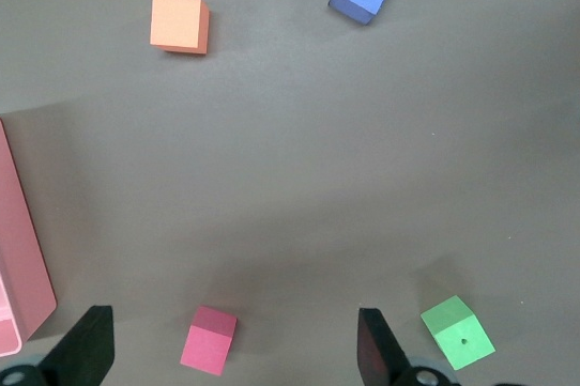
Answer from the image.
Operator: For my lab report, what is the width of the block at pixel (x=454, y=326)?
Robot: 6.2 centimeters
